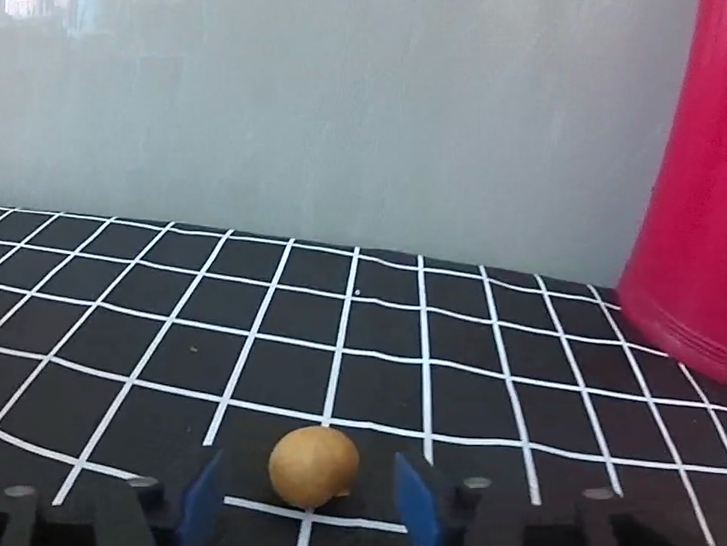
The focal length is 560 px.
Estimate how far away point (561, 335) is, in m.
0.281
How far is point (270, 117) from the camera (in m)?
0.343
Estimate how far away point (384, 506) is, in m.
0.175
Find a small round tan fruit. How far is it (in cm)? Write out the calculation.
Position in the image: (315, 464)
Edge pixels: (272, 485), (355, 446)
Apparent size = sqrt((355 - 272)^2 + (485 - 446)^2) = 92 px
Real size ≈ 2.8 cm
Distance = focal length * real size / apparent size = 560 * 2.8 / 92 = 17.0 cm
